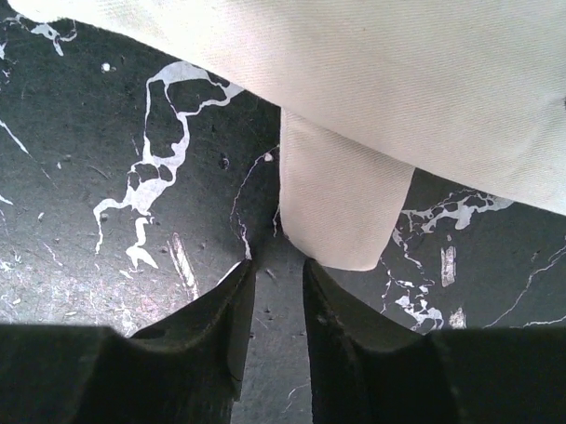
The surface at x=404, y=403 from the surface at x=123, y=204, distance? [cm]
It's about 13 centimetres.

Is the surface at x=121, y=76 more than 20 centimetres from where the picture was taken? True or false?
false

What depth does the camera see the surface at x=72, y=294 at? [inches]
6 inches or so.

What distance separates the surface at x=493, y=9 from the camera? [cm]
Close to 12 centimetres.

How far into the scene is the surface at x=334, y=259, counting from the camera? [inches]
Approximately 6 inches.

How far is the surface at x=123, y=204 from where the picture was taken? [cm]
Close to 14 centimetres.

